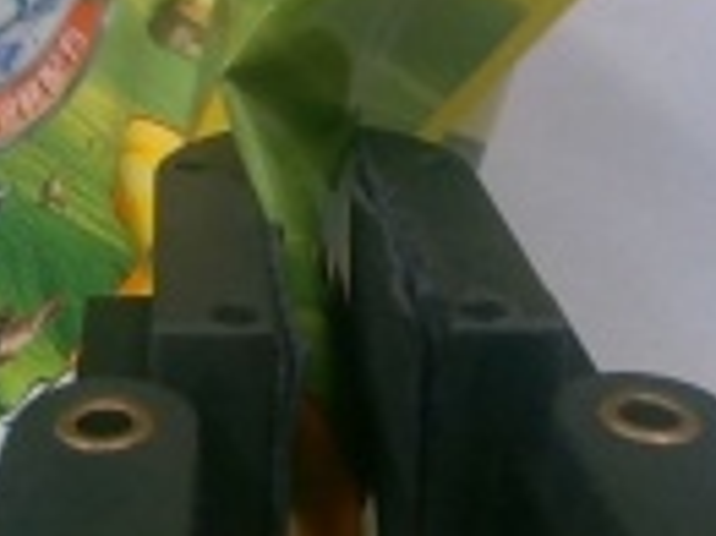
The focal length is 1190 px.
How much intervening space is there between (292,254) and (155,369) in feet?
0.09

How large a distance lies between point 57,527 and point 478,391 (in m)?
0.03

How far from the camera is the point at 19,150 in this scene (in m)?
0.14

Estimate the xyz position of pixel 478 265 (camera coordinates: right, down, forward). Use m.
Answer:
(0.008, 0.000, 0.087)

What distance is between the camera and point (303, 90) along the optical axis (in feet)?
0.37

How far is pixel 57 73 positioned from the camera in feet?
0.48

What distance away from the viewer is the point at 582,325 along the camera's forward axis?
0.21 meters

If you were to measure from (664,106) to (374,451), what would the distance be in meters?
0.17

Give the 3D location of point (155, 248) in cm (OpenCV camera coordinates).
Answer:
(-1.5, -0.1, 8.6)

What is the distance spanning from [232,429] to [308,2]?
1.54 inches

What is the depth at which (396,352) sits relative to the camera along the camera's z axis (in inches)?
3.41

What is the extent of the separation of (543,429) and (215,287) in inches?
0.92

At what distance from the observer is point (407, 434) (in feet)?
0.28

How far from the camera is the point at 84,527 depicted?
2.42 inches

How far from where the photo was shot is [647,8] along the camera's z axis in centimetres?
26.7

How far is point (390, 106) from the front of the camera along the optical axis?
12.0 centimetres

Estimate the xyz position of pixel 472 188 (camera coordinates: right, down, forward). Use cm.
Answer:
(0.9, -0.7, 10.0)
